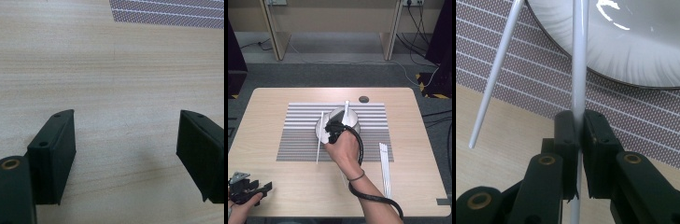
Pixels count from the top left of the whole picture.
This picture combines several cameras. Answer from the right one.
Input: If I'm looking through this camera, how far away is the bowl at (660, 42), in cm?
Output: 14.3 cm from the camera.
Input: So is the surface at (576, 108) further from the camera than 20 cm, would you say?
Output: no
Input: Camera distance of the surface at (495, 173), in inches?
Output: About 6.9 in from the camera.
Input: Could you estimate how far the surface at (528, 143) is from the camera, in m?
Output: Somewhere near 0.169 m.
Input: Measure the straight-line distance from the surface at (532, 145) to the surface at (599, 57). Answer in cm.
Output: Close to 8.8 cm.
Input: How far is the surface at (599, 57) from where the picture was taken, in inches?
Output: The depth is 5.3 in.
